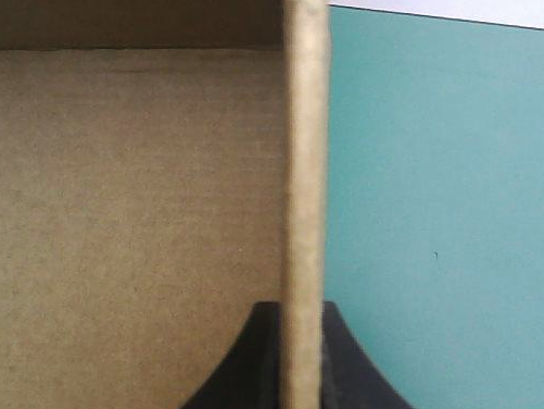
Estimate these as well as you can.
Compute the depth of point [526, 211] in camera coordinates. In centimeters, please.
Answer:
40 centimeters
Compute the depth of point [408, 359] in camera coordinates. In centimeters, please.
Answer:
38 centimeters
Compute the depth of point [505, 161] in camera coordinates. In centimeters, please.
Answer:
42 centimeters
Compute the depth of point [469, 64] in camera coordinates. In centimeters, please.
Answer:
46 centimeters
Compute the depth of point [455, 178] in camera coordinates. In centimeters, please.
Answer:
42 centimeters
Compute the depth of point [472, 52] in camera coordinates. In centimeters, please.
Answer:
46 centimeters
